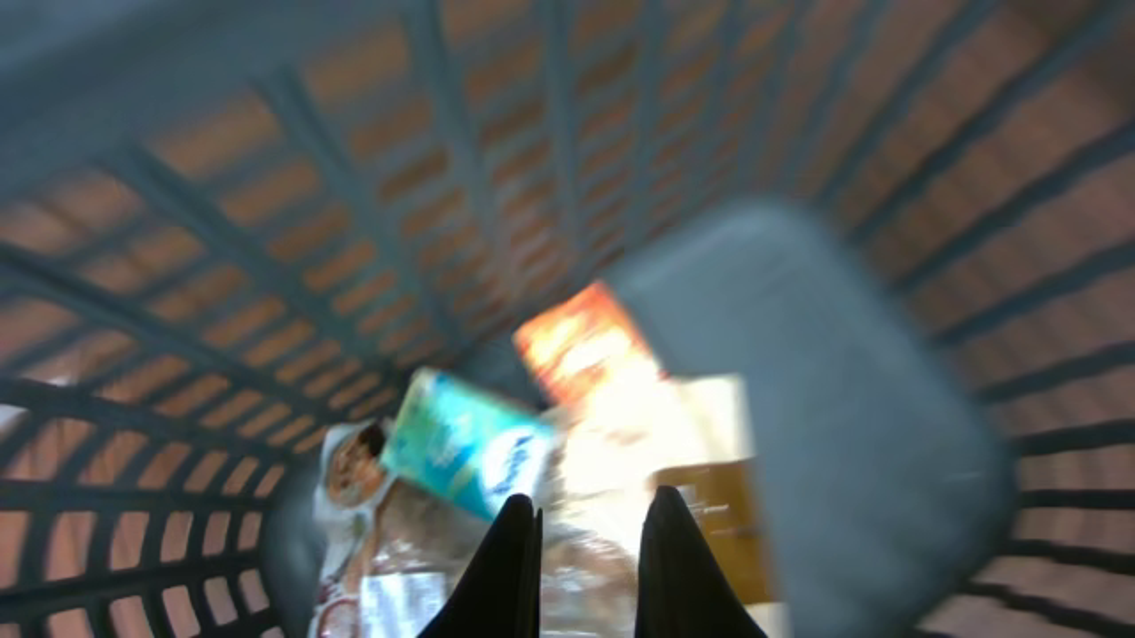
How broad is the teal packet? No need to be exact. 5cm
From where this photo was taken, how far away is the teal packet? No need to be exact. 27cm
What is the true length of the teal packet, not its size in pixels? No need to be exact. 7cm
